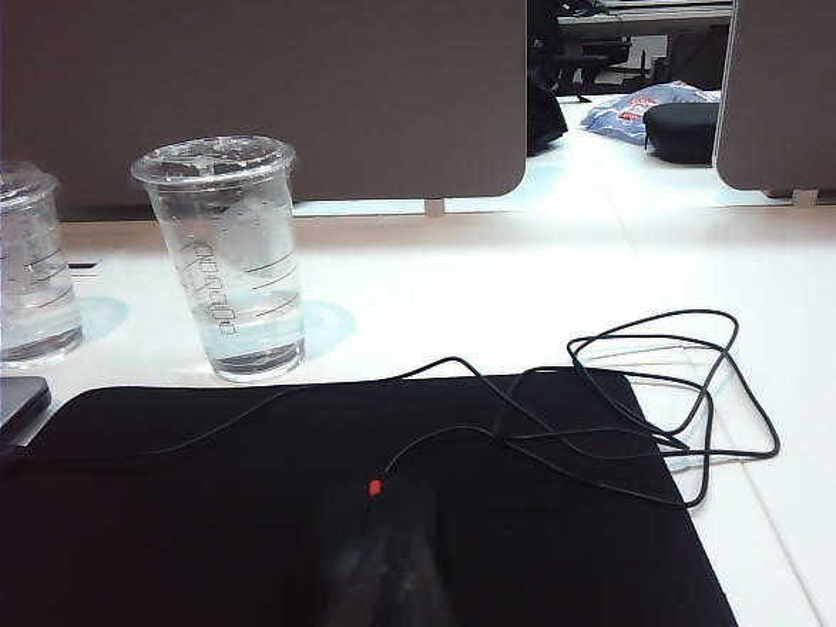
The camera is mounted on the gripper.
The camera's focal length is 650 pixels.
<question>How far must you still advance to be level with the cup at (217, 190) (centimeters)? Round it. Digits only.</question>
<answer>28</answer>
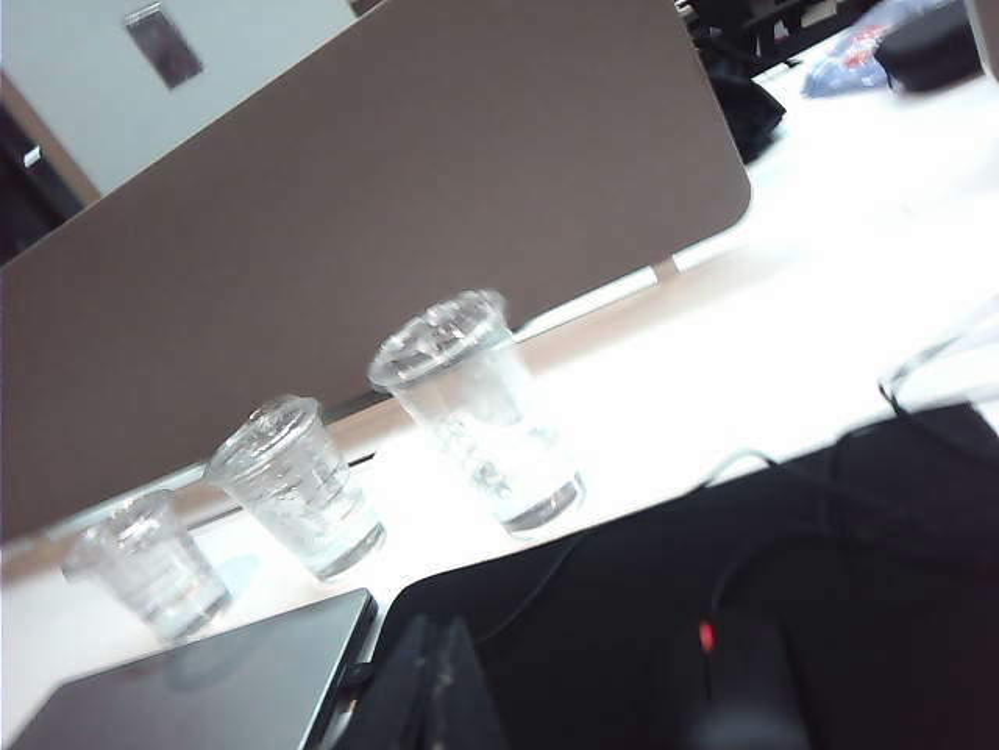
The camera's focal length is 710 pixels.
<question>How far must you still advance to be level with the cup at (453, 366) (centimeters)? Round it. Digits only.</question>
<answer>28</answer>
